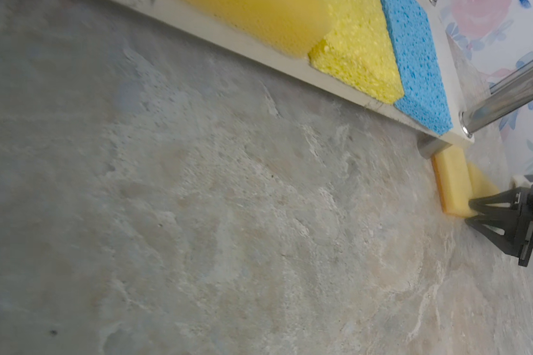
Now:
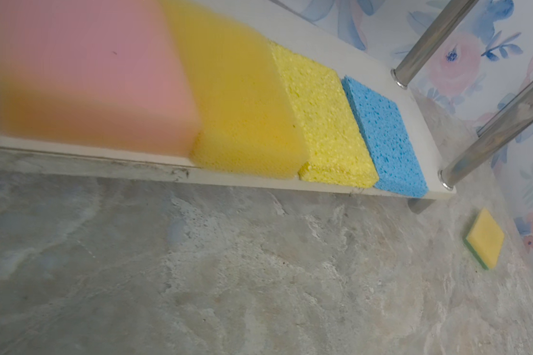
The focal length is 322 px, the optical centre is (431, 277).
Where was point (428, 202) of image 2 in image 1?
[440, 147]
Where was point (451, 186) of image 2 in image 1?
[470, 133]
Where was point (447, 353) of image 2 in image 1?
[441, 317]
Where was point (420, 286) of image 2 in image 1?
[421, 240]
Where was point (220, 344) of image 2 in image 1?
[181, 262]
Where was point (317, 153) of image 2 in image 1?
[337, 34]
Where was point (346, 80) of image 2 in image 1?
out of view
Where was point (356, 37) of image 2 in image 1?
out of view
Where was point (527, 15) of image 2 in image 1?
out of view
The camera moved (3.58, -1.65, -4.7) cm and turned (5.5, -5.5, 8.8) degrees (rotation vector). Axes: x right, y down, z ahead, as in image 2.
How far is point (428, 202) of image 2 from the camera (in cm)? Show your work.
Same point in image 1: (440, 147)
Lens distortion: small, but non-square pixels can throw off triangulation
Depth by eye ≈ 47.1 cm
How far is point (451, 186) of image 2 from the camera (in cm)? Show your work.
Same point in image 1: (470, 133)
Lens distortion: small, but non-square pixels can throw off triangulation
Depth by eye ≈ 44.9 cm
